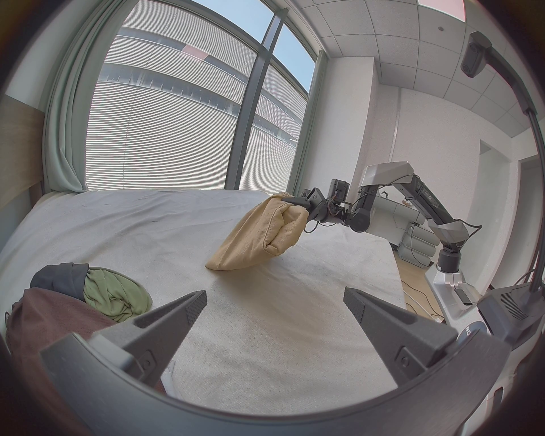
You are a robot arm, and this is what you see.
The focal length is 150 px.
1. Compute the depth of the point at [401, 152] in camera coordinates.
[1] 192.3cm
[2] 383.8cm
1
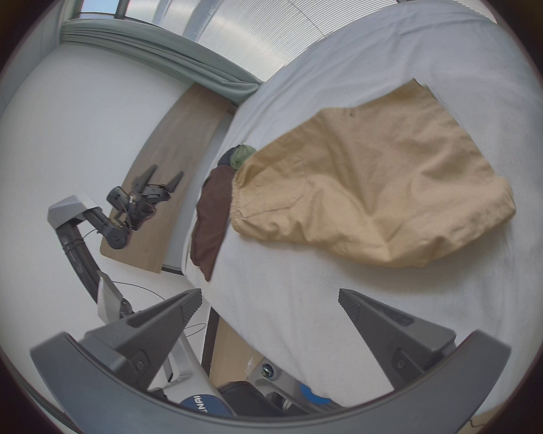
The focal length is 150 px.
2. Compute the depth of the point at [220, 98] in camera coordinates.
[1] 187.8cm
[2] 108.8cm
2
